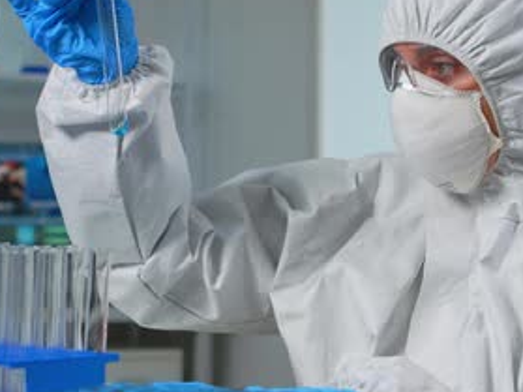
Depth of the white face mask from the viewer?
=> Along the camera's viewing axis, the white face mask is 8.0 feet out.
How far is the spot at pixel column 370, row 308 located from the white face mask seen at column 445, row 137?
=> Between the spot at pixel column 370, row 308 and the white face mask seen at column 445, row 137, the distance is 0.8 feet.
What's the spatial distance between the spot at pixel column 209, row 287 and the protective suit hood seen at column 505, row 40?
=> In the real scene, the spot at pixel column 209, row 287 and the protective suit hood seen at column 505, row 40 are separated by 1.6 feet, point to point.
